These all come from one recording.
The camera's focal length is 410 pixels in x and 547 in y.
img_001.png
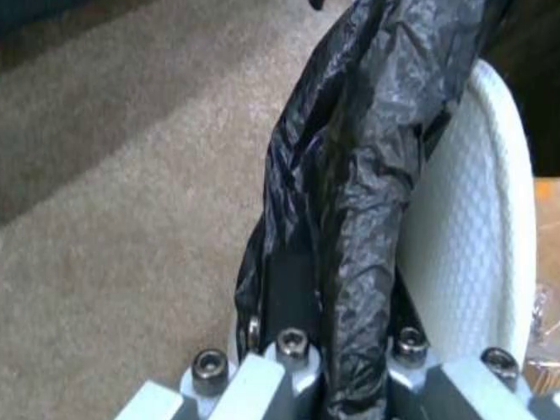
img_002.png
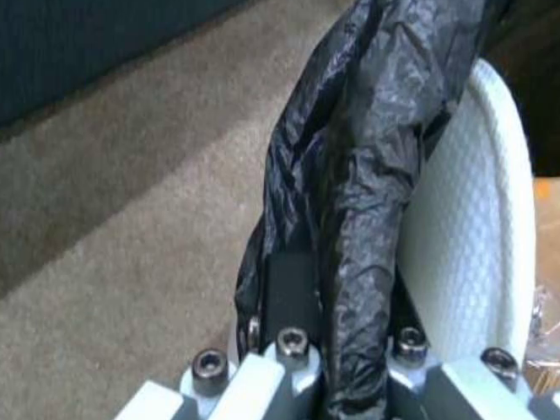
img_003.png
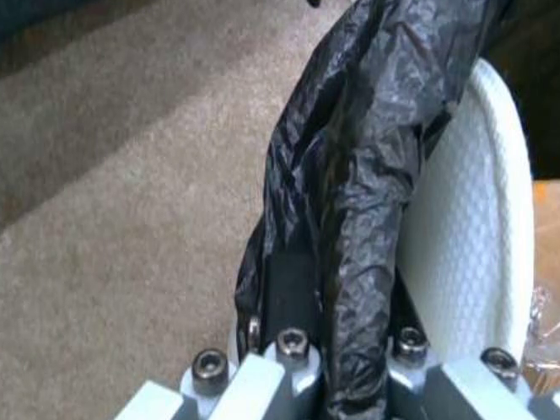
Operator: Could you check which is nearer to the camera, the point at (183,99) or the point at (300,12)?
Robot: the point at (183,99)
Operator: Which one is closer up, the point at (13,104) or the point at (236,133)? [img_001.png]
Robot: the point at (13,104)
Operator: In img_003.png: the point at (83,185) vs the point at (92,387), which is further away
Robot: the point at (83,185)
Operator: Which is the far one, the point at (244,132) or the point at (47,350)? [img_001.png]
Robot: the point at (244,132)
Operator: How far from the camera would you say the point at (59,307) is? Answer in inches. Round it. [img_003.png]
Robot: roughly 16 inches
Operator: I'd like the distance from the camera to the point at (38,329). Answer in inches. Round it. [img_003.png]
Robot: roughly 15 inches
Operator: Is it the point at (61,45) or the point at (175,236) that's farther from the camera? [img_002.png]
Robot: the point at (175,236)
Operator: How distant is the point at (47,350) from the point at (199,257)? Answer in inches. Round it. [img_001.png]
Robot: roughly 6 inches
